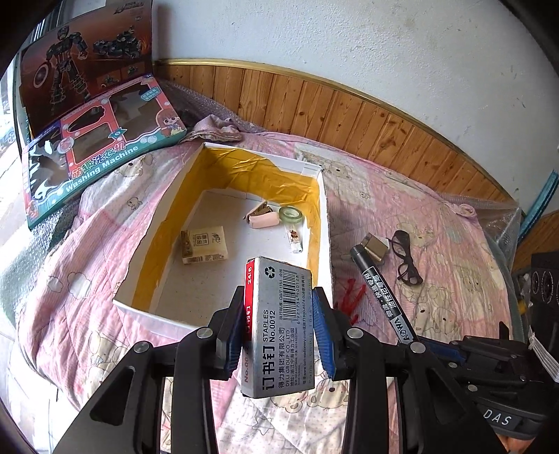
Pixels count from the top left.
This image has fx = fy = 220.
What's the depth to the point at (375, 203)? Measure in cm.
55.0 cm.
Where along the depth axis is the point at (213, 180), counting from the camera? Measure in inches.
16.4 in.
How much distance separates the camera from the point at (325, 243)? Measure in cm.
26.8 cm.
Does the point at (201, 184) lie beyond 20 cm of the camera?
Yes.
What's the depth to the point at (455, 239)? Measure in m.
0.561 m.
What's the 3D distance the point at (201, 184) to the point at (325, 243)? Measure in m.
0.277 m.
